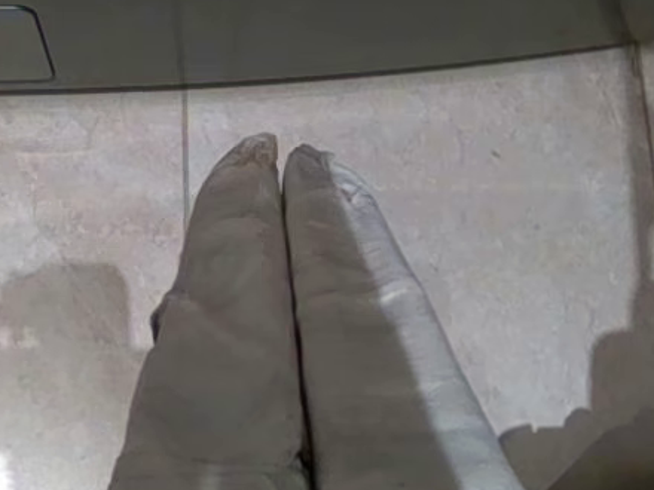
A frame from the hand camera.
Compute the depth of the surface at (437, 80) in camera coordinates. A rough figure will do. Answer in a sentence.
It's about 72 cm away.
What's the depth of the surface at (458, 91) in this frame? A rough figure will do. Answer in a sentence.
I'd say 73 cm.
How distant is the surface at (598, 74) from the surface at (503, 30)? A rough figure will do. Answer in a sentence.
It's about 11 cm.
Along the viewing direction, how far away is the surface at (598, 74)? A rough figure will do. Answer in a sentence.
It's roughly 74 cm from the lens.
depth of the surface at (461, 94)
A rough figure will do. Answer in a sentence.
That's 72 cm.
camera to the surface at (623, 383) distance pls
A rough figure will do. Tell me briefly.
Roughly 70 cm.
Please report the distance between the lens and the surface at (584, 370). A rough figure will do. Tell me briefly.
Around 69 cm.
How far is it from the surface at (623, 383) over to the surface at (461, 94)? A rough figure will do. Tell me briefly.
Approximately 23 cm.
